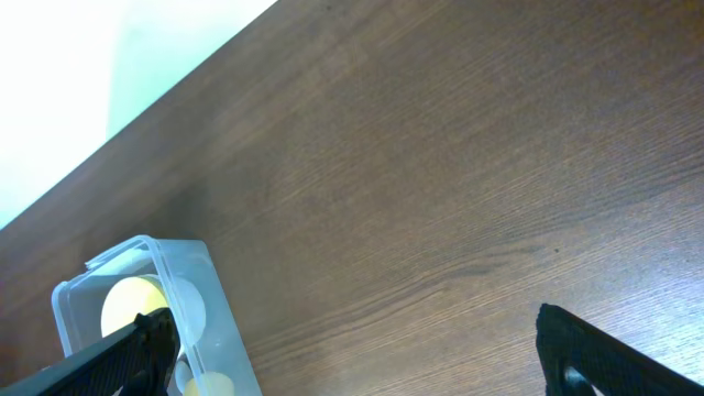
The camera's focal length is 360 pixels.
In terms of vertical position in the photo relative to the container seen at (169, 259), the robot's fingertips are further down.
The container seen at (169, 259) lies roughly 38.3 cm from the fingertips.
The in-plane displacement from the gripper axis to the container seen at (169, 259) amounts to 21.0 cm left and 16.7 cm down.
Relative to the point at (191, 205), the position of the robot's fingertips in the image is lower.
